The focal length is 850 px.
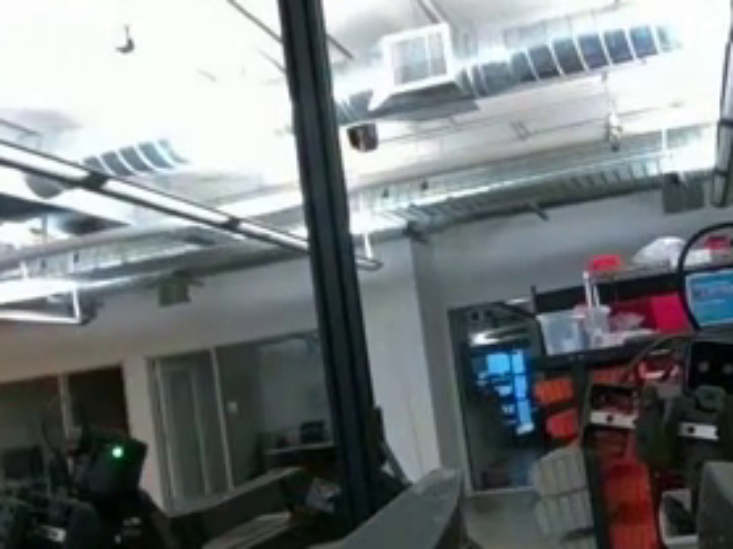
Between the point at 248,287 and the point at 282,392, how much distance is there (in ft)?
2.131

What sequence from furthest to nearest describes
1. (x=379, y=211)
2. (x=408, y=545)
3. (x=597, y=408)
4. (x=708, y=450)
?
(x=379, y=211)
(x=597, y=408)
(x=708, y=450)
(x=408, y=545)

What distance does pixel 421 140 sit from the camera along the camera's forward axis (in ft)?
15.287

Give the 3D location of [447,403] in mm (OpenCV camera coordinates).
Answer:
(473, 738, 4785)

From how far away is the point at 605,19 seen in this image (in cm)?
365.5

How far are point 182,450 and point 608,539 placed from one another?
3.149m

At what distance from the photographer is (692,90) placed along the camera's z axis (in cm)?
429.9

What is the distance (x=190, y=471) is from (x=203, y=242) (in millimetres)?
1327

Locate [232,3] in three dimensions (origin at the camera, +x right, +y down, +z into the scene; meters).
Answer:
(-0.508, -1.059, 3.576)

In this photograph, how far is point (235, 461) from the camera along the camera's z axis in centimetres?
496.6

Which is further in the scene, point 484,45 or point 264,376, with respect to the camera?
point 264,376

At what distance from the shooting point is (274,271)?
16.771ft

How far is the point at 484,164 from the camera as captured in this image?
4.651 metres

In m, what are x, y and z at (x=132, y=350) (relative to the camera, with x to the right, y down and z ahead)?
(-1.341, 0.462, 5.189)

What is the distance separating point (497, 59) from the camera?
3755 millimetres

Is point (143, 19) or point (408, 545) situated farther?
point (143, 19)

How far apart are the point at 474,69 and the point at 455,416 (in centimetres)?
195.2

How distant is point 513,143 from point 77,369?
2.846 metres

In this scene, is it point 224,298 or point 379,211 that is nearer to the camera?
point 379,211

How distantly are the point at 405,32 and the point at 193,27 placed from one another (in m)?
0.882

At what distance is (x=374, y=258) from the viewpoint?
500.2 cm

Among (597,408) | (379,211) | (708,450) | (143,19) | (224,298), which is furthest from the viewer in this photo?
(224,298)

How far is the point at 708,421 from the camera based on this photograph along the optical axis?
55.1 centimetres
